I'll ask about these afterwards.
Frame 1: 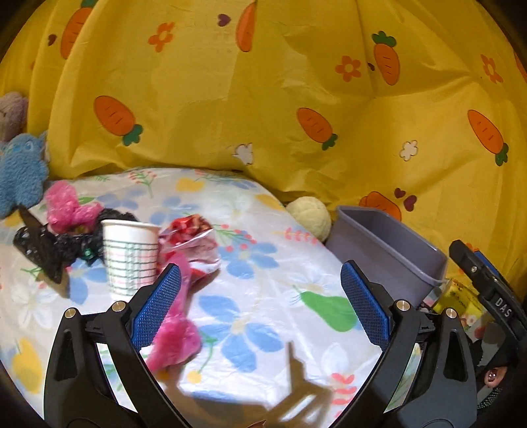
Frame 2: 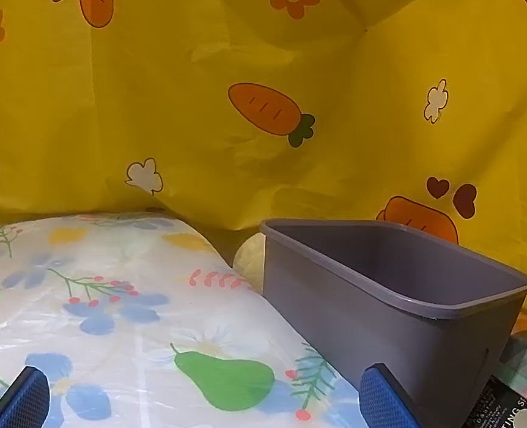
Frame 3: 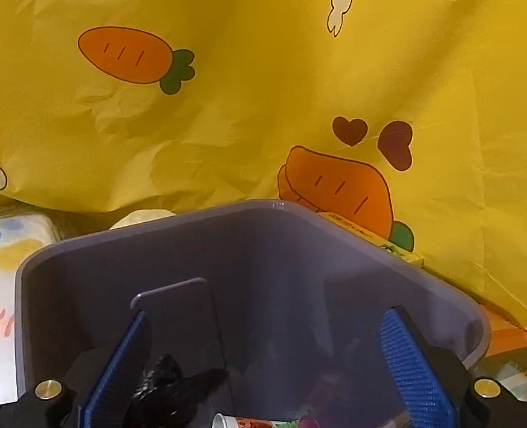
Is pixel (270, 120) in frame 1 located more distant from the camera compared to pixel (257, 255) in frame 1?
Yes
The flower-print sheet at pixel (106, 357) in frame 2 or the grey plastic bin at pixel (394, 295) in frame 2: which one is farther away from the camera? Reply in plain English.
Looking at the flower-print sheet at pixel (106, 357) in frame 2 and the grey plastic bin at pixel (394, 295) in frame 2, the one further back is the flower-print sheet.
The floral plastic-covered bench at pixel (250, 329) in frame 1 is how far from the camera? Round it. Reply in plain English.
In camera coordinates, the floral plastic-covered bench at pixel (250, 329) in frame 1 has a depth of 19 cm.
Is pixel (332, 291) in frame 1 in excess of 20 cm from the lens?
Yes
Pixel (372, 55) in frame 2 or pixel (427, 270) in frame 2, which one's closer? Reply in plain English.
Between pixel (427, 270) in frame 2 and pixel (372, 55) in frame 2, the one that comes first in depth is pixel (427, 270) in frame 2.
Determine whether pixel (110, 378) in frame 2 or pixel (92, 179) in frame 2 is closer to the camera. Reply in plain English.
Of the two, pixel (110, 378) in frame 2 and pixel (92, 179) in frame 2, the one nearest the camera is pixel (110, 378) in frame 2.
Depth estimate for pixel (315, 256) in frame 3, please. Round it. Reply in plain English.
Pixel (315, 256) in frame 3 is at a depth of 30 cm.
